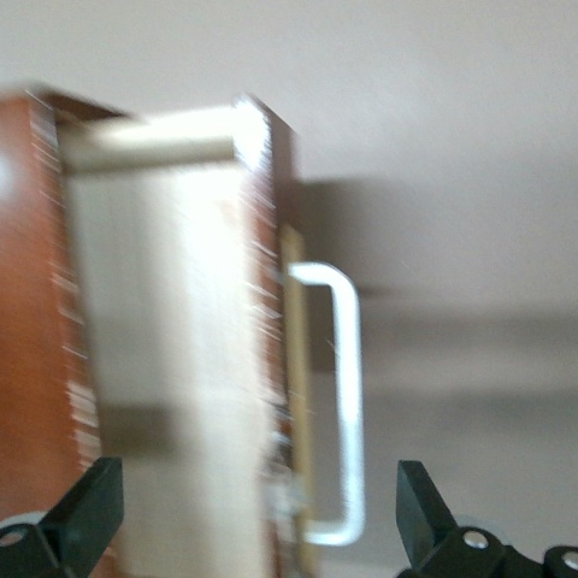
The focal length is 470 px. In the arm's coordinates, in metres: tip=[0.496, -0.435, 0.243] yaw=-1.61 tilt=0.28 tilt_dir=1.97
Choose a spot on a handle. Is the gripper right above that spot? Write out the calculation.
Handle: pixel (338, 532)
Going straight down, the gripper lands at: (351, 307)
Error right in the picture ~ 0.014 m, ignoring height (the point only appears left of the landing spot because of the viewpoint)
Error up in the picture ~ -0.098 m
Picture right, in the arm's axes = (cos(yaw), sin(yaw)) = (cos(-1.61), sin(-1.61)) = (-0.039, -0.999)
Picture up, in the arm's axes = (-sin(yaw), cos(yaw)) = (0.999, -0.039)
Move = error right * picture right + error up * picture up = 0.014 * (-0.039, -0.999) + (-0.098) * (0.999, -0.039) = (-0.098, -0.010) m
Target = tip + move = (0.496, -0.435) + (-0.098, -0.010) = (0.398, -0.445) m
Length of the move = sqrt((-0.098)**2 + (-0.010)**2) = 0.099 m
Lined up (within 0.02 m)? 0.099 >= 0.02, so no
